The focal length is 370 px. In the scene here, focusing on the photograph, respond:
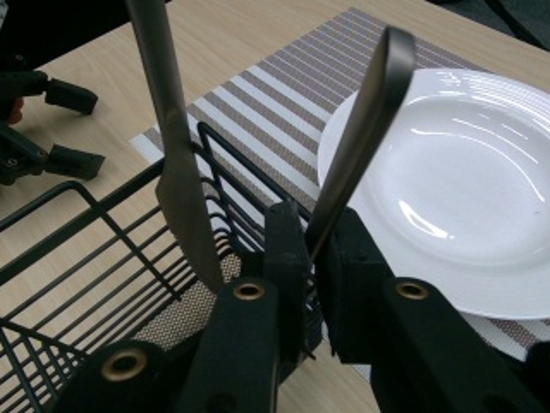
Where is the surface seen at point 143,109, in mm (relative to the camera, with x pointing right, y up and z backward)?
(-127, 94, -358)

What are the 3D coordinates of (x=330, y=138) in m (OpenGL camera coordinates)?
(0.041, 0.050, -0.275)

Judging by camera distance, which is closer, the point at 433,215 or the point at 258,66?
the point at 433,215

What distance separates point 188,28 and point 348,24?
0.181m

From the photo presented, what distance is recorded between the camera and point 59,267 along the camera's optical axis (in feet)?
0.876

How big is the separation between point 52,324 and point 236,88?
252 mm

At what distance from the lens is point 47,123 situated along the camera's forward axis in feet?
1.160

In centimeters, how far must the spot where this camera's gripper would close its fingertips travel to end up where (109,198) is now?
7.6

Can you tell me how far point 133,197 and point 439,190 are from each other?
23.9 centimetres

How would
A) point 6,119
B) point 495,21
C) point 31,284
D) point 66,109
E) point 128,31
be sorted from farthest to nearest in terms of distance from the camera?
point 495,21
point 128,31
point 66,109
point 6,119
point 31,284

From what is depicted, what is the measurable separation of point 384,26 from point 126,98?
28.4 cm

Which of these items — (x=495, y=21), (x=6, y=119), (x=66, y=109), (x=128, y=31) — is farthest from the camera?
(x=495, y=21)

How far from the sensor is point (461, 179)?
281mm

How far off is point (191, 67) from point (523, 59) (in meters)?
0.333

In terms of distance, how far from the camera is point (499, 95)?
29.6 centimetres

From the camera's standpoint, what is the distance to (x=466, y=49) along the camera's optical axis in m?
0.381

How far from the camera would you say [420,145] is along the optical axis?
30.1 centimetres

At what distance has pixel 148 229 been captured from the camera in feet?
0.936

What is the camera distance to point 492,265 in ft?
0.771

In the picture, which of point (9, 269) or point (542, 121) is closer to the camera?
point (9, 269)

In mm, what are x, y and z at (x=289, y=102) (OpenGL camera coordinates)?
(14, 97, -349)

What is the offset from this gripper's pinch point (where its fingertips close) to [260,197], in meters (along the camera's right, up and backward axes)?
(-0.020, 0.016, -0.180)

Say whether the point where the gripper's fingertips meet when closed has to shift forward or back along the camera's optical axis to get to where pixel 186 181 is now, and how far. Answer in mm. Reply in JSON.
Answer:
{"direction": "forward", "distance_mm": 43}

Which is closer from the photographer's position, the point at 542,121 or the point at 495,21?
the point at 542,121

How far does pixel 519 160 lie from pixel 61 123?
1.311 ft

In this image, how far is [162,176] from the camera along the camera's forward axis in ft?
0.486

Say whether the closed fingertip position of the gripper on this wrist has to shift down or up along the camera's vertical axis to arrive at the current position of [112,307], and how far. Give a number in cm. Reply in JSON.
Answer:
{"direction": "down", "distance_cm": 6.0}
